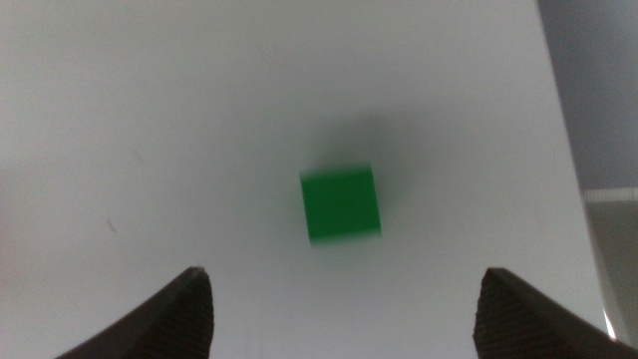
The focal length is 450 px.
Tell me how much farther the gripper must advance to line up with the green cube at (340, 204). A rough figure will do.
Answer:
17cm
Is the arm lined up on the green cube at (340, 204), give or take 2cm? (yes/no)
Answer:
No
